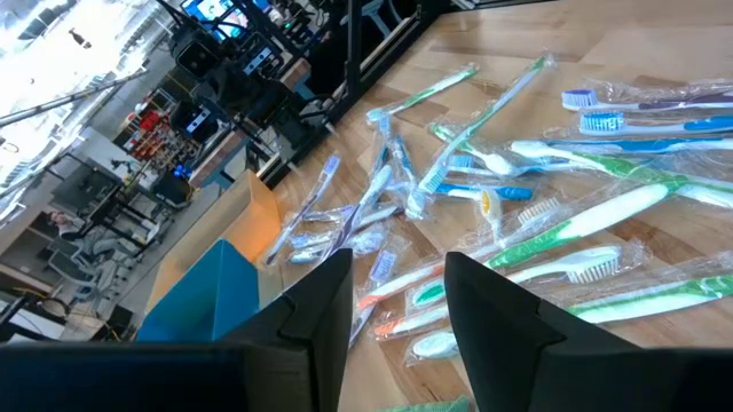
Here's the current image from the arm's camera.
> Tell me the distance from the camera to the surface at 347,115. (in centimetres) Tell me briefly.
Its depth is about 72.5 cm.
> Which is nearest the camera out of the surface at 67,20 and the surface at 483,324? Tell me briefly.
I'd say the surface at 483,324.
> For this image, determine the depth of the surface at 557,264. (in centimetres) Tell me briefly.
Close to 22.8 cm.
